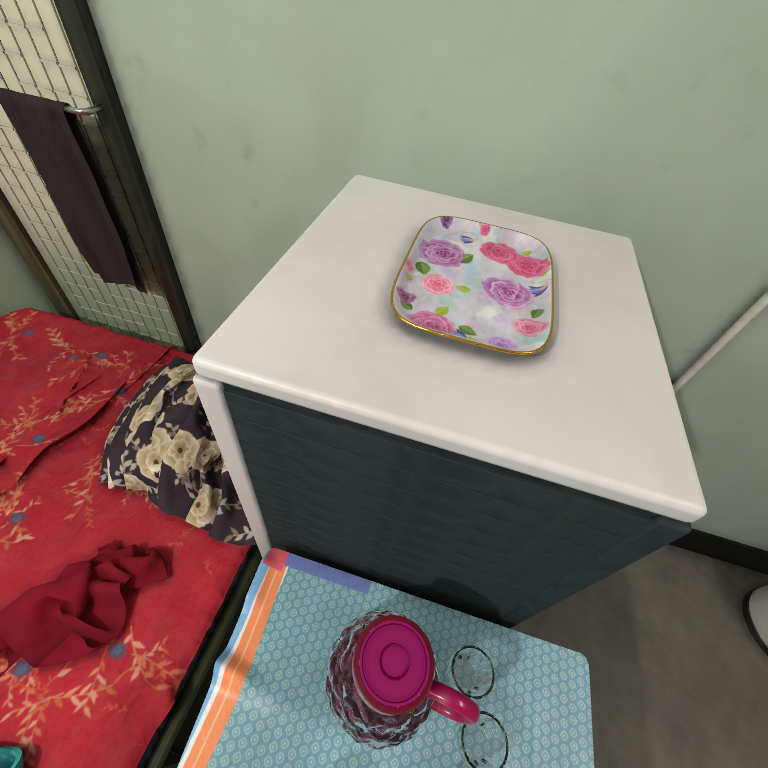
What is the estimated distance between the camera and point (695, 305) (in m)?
0.778

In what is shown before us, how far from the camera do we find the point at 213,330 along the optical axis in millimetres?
1251

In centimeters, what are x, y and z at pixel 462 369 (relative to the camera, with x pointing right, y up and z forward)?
(7.6, 1.4, 38.2)

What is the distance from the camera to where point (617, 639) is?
3.827ft

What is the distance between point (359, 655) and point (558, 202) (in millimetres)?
764

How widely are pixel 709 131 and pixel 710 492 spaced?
100.2 centimetres

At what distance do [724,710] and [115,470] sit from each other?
169.1 centimetres

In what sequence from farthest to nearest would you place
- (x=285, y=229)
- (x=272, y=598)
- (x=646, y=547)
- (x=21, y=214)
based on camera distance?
(x=21, y=214), (x=285, y=229), (x=272, y=598), (x=646, y=547)

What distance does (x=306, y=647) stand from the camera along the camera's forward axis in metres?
0.559

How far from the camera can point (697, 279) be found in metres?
0.743

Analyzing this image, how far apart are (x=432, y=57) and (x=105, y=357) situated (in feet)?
3.607

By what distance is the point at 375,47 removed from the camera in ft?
2.065

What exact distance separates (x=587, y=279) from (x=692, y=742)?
51.31 inches

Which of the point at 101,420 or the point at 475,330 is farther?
the point at 101,420

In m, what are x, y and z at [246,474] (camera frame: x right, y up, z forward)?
(-0.174, -0.115, 0.500)

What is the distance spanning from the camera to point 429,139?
70.1 cm

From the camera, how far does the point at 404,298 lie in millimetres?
440

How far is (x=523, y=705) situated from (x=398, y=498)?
37.8 centimetres

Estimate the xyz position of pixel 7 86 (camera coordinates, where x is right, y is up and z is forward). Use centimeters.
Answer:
(-80.1, 63.3, 83.9)

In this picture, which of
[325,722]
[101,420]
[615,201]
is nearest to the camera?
[325,722]

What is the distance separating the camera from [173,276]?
1.099 metres

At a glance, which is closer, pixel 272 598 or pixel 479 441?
pixel 479 441

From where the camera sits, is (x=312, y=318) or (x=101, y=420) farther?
(x=101, y=420)
